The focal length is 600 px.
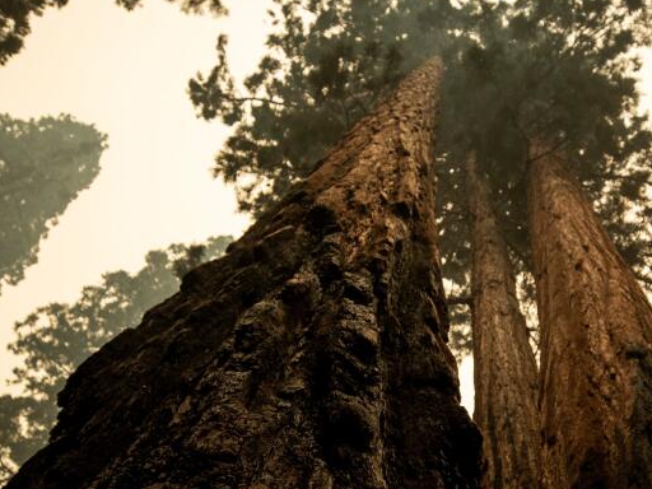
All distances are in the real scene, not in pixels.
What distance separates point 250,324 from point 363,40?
11.1 metres

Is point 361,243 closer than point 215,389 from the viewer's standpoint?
No

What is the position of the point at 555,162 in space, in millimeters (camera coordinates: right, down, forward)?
(2834, -968, 7036)

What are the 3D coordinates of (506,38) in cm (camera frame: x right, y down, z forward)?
(360, -392, 1169)

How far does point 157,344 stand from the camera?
224 cm

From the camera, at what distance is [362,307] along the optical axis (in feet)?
7.17

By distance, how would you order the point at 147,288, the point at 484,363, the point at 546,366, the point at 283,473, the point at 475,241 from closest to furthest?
the point at 283,473
the point at 546,366
the point at 484,363
the point at 475,241
the point at 147,288

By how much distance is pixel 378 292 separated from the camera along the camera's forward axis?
2.42m

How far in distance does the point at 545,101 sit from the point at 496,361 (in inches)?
205

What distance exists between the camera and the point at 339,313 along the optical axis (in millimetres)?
2108

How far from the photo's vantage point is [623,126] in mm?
8179

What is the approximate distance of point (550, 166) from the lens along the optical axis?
6.85 m

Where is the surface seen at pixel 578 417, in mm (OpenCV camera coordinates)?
(1369, 931, 2945)

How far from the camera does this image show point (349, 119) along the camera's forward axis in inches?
313

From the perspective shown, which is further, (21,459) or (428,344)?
(21,459)

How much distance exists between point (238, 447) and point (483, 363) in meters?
3.81

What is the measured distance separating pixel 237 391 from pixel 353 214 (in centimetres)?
144

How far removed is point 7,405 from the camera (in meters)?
15.8

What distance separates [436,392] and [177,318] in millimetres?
1046

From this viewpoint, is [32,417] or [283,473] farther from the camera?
[32,417]

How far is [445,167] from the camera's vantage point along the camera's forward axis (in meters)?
9.50

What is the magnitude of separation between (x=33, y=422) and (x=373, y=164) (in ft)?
50.4

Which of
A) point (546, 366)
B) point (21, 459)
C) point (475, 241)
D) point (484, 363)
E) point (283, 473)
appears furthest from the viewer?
point (21, 459)
